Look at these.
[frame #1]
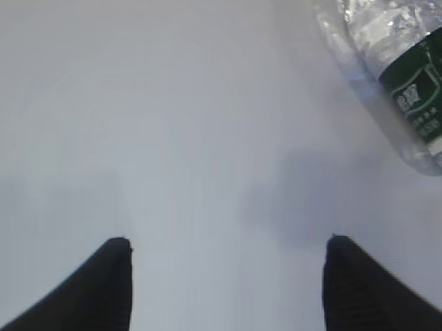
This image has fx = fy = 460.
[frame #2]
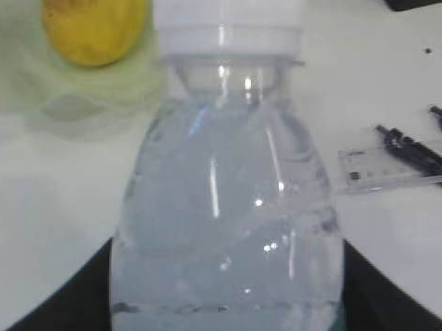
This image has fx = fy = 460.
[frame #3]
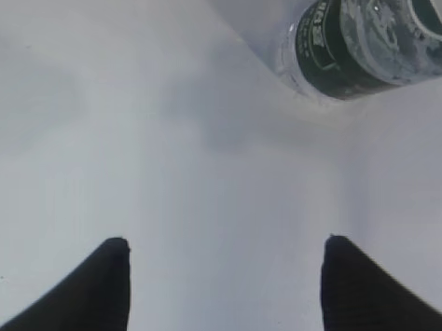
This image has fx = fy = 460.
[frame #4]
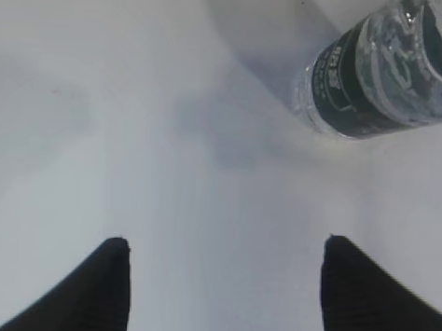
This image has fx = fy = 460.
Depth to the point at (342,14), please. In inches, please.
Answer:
11.7
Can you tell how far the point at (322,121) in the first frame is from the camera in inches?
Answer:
12.5
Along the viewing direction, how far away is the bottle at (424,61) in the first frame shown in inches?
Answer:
10.7
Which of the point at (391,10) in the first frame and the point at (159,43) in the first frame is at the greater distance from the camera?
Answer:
point at (159,43) in the first frame
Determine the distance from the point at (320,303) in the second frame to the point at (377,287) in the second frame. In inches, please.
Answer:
0.5
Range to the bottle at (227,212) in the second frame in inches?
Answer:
3.5
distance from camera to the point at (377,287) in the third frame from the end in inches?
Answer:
3.6
